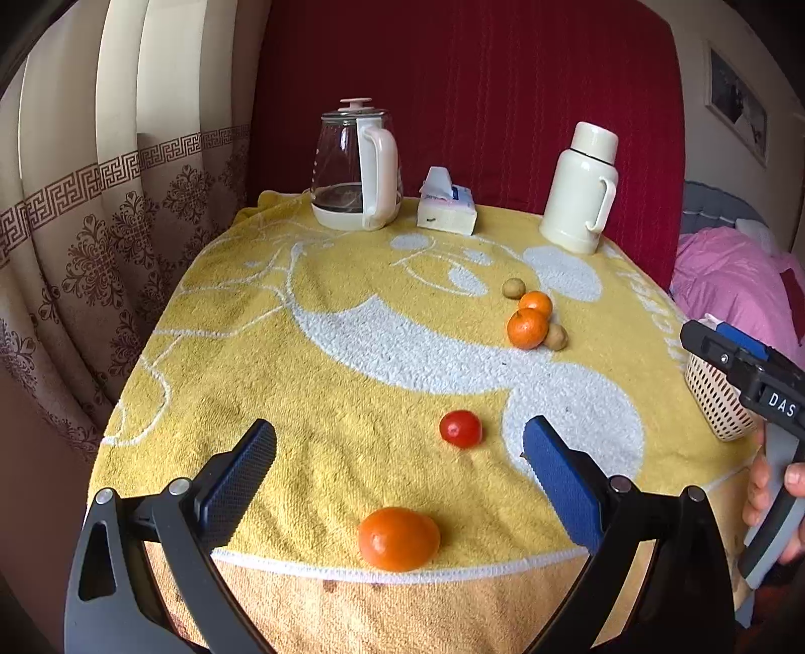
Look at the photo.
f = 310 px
Operator: To move the view from the orange near (398, 539) over to the cream thermos near (580, 188), should the frame pan left or right?
Robot: Right.
Operator: In a mirrored, selfie-style preview of this shot, which way from the orange near (398, 539) is the cream thermos near (580, 188): left or right?
Robot: Left.
Operator: If you ran a tape measure from the lens to each object, which of the cream thermos near (580, 188) or the orange near (398, 539) would give the larger reading?
Robot: The cream thermos.
